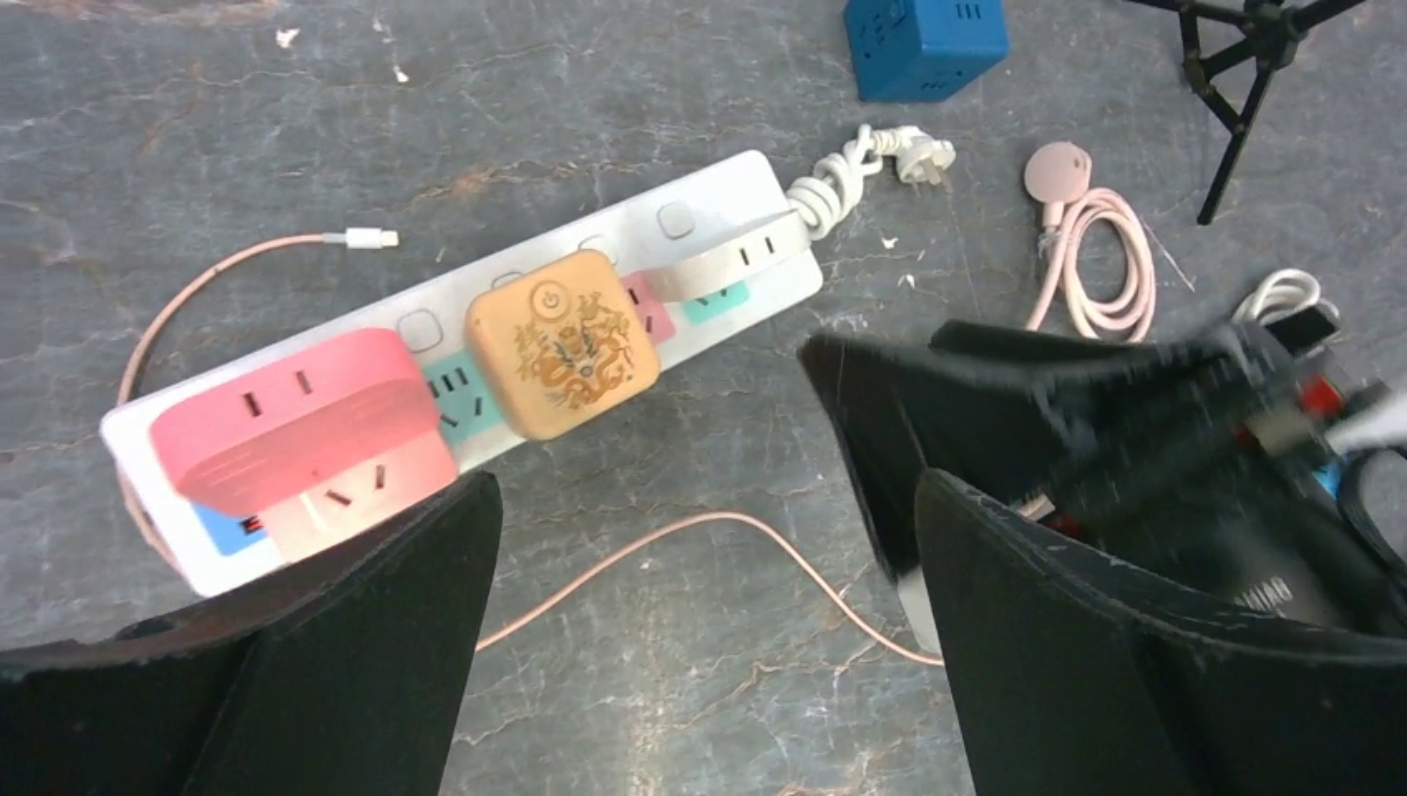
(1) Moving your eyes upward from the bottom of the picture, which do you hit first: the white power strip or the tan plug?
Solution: the tan plug
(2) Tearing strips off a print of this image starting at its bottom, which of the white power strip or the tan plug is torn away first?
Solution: the tan plug
